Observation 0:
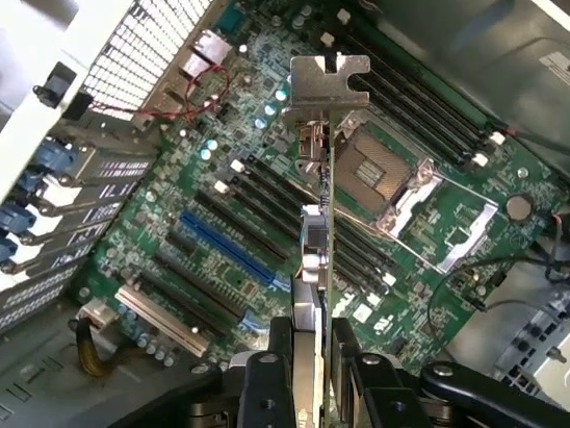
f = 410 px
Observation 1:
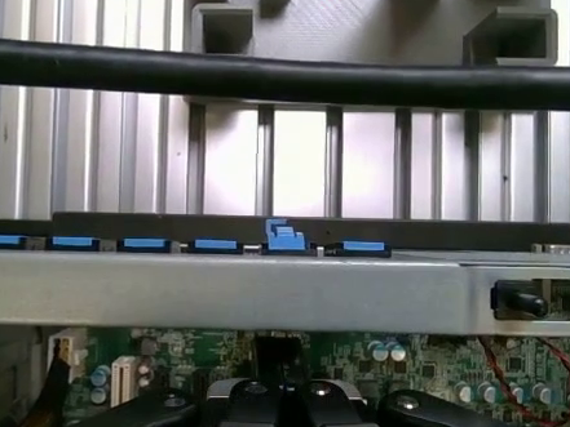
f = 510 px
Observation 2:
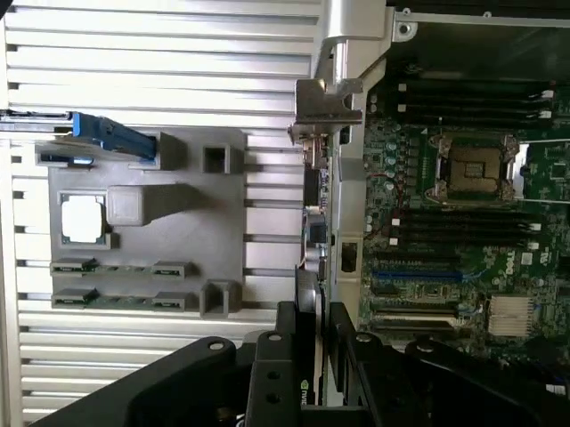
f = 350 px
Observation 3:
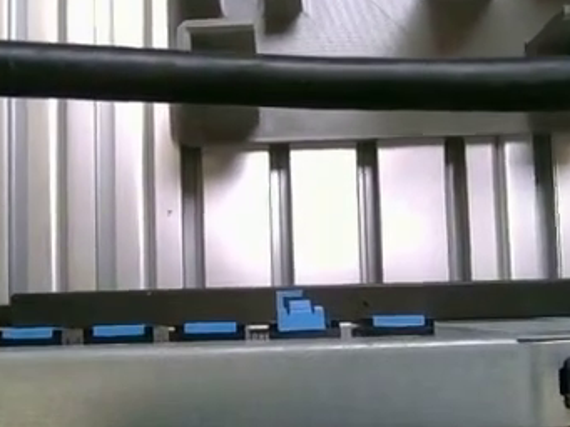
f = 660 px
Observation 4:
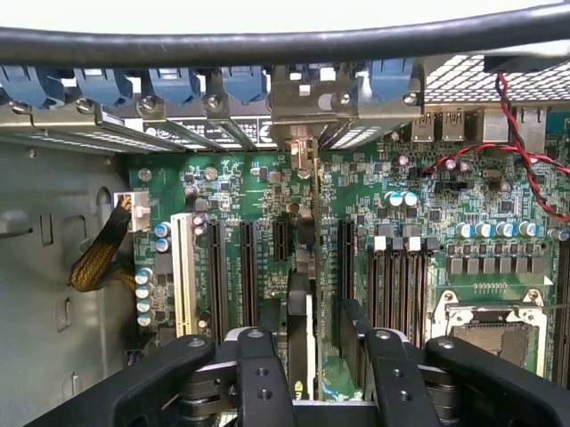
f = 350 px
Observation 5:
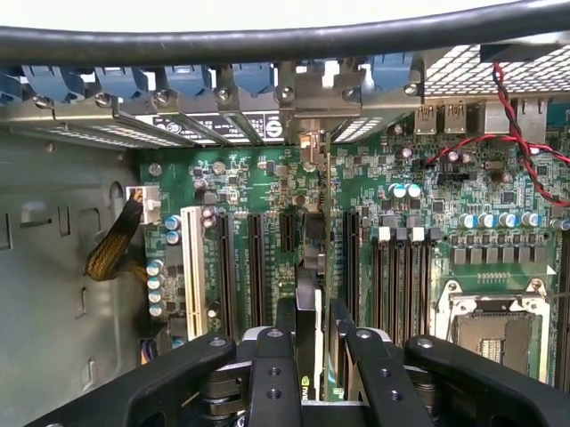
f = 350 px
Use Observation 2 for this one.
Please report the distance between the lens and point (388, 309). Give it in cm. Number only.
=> 39
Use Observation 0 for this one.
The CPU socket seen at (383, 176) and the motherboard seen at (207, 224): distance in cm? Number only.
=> 15
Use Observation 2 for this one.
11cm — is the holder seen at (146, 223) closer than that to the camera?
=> Nope.
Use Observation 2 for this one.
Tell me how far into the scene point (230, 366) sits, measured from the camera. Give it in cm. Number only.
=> 10
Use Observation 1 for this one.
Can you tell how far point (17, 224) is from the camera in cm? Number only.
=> 27
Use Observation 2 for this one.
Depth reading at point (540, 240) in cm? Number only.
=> 38
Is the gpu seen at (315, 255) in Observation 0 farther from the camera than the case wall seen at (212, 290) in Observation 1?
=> Yep.
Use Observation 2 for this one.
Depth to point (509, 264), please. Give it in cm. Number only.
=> 38
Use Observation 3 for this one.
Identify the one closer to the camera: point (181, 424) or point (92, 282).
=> point (181, 424)
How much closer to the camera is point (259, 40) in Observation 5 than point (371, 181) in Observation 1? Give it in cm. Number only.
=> 22
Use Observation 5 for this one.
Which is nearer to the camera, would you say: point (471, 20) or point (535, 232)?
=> point (471, 20)
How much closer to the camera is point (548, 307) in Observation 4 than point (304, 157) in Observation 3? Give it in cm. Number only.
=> 8
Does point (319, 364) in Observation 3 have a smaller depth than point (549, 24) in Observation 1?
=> Yep.
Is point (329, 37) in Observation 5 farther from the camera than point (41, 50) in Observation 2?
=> Nope.
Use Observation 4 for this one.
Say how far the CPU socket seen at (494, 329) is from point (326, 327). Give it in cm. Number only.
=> 11
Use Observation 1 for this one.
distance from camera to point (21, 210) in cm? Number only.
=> 28
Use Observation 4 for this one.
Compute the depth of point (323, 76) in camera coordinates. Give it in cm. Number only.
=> 11
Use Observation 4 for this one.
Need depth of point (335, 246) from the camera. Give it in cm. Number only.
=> 22
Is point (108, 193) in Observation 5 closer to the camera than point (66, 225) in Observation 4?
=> Nope.
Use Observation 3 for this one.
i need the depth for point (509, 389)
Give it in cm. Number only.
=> 12
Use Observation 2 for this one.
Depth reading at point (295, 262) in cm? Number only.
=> 40
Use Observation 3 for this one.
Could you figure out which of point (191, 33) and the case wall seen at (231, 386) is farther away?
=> point (191, 33)
